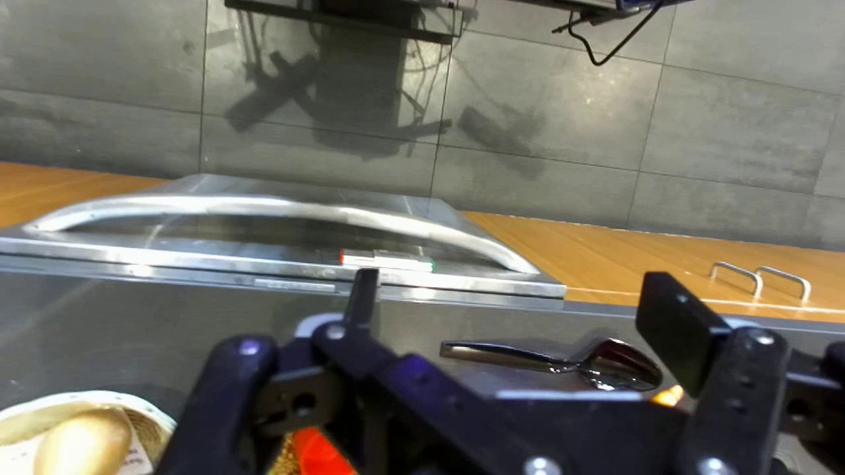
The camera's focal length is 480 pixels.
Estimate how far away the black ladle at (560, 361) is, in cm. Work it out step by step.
True size ≈ 21.0 cm
Endpoints: (453, 358), (657, 365)
Size in the image = √((657 - 453)² + (365 - 358)²) = 204 px
Depth = focal length · true size / size in the image = 480 · 21.0 / 204 = 49.4 cm
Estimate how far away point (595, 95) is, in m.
1.386
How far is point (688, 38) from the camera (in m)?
1.387
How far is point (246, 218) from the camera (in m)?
0.533
